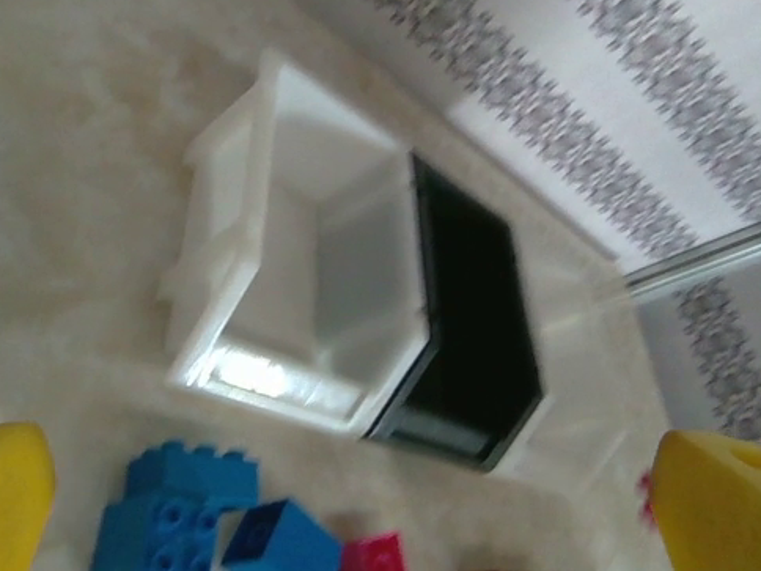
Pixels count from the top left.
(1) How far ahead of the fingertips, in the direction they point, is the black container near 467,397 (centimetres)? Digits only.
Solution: 22.4
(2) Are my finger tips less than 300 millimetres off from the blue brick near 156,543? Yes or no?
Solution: yes
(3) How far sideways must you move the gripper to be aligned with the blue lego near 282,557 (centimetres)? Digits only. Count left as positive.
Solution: 3.0
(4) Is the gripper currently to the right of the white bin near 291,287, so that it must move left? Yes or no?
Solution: yes
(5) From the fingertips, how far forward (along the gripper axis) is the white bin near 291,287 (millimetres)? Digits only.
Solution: 264
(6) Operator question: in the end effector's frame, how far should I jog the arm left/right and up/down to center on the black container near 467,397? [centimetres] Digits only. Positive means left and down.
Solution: [-7.1, 18.1]
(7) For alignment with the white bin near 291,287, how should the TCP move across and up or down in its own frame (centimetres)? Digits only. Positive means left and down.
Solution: [3.7, 12.8]
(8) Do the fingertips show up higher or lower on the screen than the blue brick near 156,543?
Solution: higher
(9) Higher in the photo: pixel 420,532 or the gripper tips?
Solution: the gripper tips
